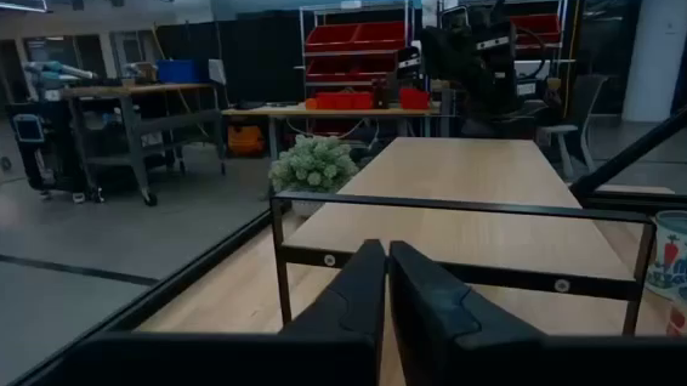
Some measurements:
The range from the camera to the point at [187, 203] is 3.37m.
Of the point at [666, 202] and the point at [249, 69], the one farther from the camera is the point at [249, 69].
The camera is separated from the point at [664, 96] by 3.36m.
